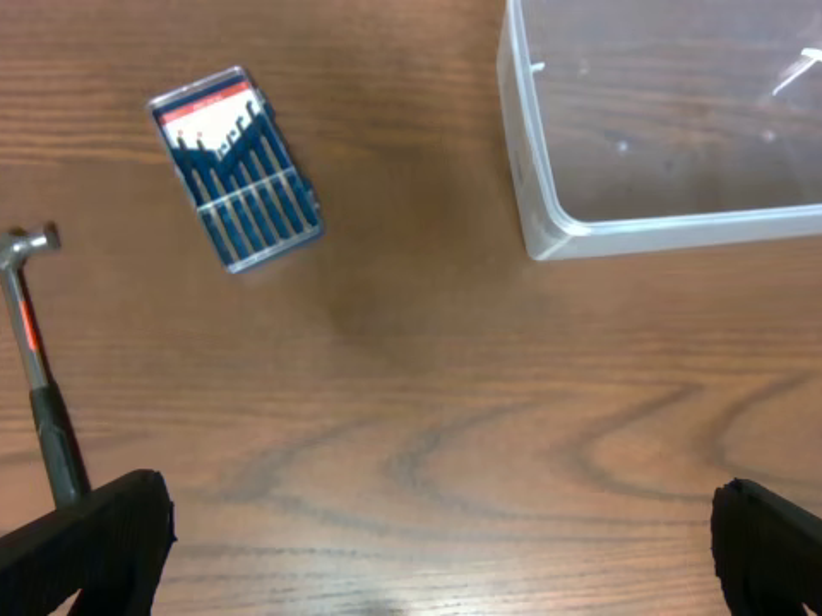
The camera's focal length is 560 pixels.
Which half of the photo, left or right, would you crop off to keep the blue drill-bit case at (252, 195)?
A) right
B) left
A
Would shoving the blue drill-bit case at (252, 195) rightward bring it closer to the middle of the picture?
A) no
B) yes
B
